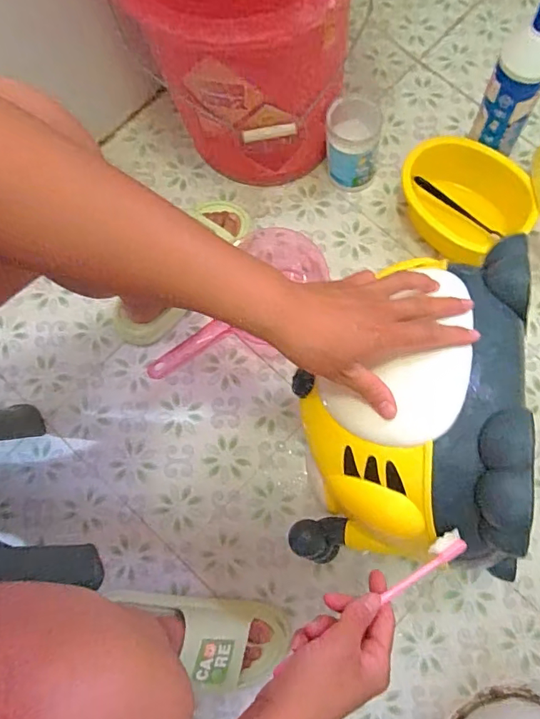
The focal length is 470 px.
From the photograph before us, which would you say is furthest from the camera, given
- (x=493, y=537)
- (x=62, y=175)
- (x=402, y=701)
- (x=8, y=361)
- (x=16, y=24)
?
(x=8, y=361)

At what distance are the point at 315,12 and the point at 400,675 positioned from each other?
843mm

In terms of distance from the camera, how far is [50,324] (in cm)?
82.6

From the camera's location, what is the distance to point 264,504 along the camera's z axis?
0.70m

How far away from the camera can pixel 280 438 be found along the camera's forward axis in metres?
0.72

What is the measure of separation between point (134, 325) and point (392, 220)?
45.7 cm

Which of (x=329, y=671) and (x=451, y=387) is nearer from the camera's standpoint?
(x=329, y=671)

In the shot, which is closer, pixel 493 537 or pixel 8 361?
pixel 493 537

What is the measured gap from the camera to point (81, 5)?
0.70 m

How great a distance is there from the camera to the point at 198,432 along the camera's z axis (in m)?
0.74

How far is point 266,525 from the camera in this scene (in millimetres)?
682

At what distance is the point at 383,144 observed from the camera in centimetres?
83.6

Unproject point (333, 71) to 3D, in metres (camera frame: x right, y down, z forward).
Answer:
(0.091, -0.376, 0.651)

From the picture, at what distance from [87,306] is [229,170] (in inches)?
12.85

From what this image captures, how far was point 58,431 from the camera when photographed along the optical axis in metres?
0.78

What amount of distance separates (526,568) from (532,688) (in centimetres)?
16.4

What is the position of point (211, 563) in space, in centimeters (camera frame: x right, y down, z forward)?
(-8.2, 30.8, 68.7)

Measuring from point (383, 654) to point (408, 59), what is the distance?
3.131 ft

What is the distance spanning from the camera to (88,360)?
2.611 ft

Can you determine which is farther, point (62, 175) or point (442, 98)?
point (442, 98)

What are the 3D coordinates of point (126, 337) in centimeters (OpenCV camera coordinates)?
(-21.9, -2.6, 78.2)

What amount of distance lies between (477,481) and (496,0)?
96.9cm

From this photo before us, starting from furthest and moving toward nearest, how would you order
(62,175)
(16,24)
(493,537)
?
(16,24) > (493,537) > (62,175)
